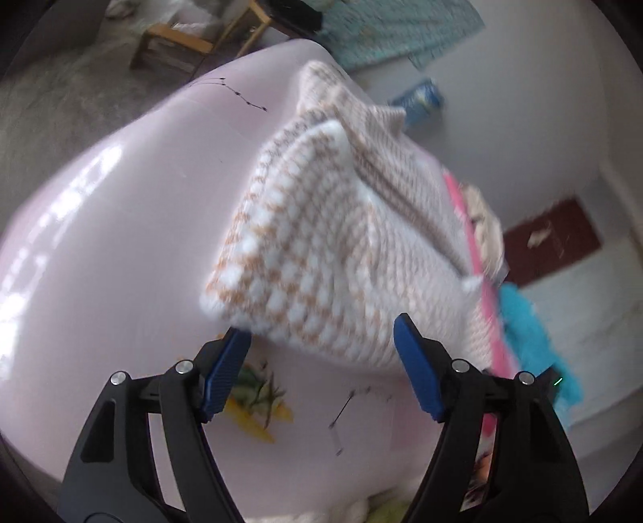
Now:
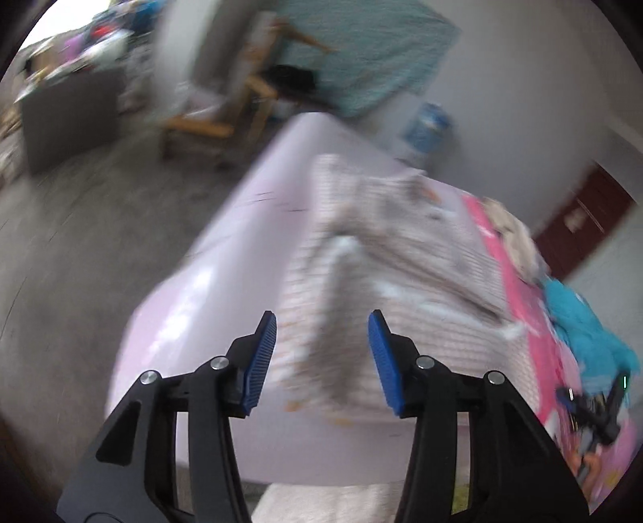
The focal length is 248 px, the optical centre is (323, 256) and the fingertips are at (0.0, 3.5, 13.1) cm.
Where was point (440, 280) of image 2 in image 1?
[415, 215]
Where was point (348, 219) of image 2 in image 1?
[332, 115]
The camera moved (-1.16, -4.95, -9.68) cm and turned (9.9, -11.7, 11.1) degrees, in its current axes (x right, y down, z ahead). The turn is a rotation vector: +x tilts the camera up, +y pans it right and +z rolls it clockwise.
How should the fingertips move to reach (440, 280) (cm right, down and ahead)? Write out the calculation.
Same point in image 1: (415, 215)
Lens distortion: too large to triangulate
Depth ≈ 32.2 cm
Right of the camera ≈ 16.6 cm
Down from the camera ≈ 3.4 cm
Offset = (right, down, depth) - fingertips = (16.6, 3.4, 32.2) - (0.0, 3.5, 13.1) = (16.6, -0.1, 19.1) cm
Between the fingers? no
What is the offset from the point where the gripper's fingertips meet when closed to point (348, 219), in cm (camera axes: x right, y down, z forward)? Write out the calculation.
Same point in image 1: (332, 115)
Lens distortion: too large to triangulate
Depth ≈ 31.3 cm
Right of the camera = (x - centre x) × depth / focal length = (348 - 323) × 31.3 / 248 = 3.2 cm
Down from the camera = (y - centre y) × depth / focal length = (219 - 256) × 31.3 / 248 = -4.7 cm
Offset = (right, down, depth) - fingertips = (3.2, -4.7, 31.3) - (0.0, 3.5, 13.1) = (3.2, -8.2, 18.2) cm
Between the fingers? no
